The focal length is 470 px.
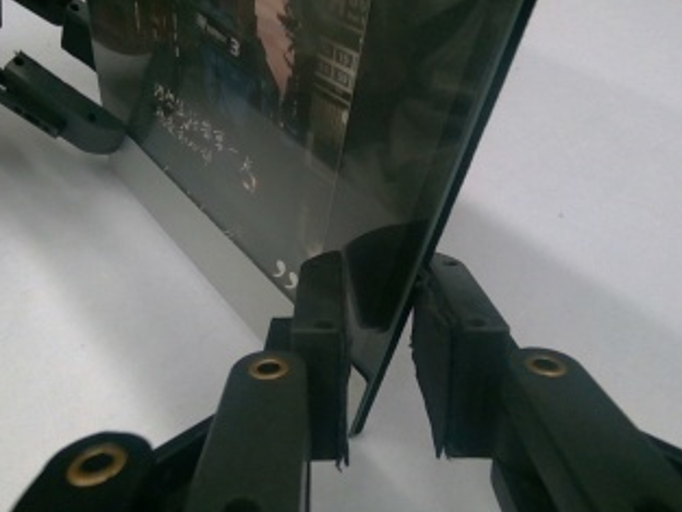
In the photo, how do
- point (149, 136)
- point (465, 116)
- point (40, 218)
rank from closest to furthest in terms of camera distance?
point (465, 116), point (149, 136), point (40, 218)

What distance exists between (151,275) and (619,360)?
0.159 meters

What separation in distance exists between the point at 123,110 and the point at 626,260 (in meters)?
0.194

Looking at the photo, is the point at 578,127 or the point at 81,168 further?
the point at 578,127

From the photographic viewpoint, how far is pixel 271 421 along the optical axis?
59 millimetres

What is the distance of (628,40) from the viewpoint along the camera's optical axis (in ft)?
0.927

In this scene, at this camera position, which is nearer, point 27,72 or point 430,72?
point 430,72

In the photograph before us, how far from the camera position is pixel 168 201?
170 millimetres

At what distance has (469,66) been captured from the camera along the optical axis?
6.2 centimetres

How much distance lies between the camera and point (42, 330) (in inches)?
6.02

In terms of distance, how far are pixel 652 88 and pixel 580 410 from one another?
25.6 centimetres

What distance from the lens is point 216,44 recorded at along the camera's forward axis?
9.9cm

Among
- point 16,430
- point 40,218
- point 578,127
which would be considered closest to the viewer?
point 16,430

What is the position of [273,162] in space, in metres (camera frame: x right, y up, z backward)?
(-0.014, 0.020, -0.099)

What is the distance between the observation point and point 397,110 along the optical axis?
2.87 inches

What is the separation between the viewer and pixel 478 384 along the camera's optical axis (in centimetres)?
7.6

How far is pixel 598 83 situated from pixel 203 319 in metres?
0.234

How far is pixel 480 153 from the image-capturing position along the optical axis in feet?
0.697

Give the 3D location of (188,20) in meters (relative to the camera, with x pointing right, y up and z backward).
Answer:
(-0.034, 0.052, -0.105)

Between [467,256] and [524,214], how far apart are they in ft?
0.112

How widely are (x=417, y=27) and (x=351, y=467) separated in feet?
0.353

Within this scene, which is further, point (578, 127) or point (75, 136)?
point (578, 127)

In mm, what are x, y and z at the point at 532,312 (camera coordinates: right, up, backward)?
(65, -19, -159)
